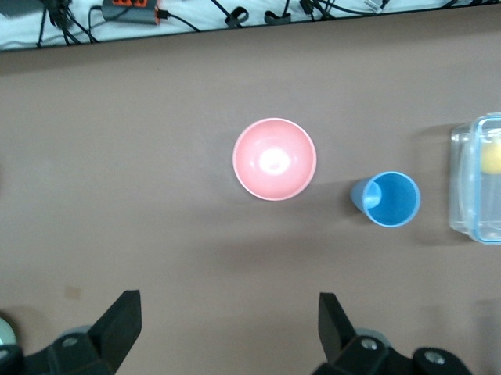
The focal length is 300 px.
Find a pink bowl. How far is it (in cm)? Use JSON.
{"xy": [274, 151], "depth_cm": 53.8}
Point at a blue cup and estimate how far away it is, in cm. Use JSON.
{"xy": [388, 197], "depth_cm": 52.2}
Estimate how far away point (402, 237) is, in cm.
55.3
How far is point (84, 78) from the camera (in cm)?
55.1
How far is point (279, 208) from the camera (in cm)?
55.5
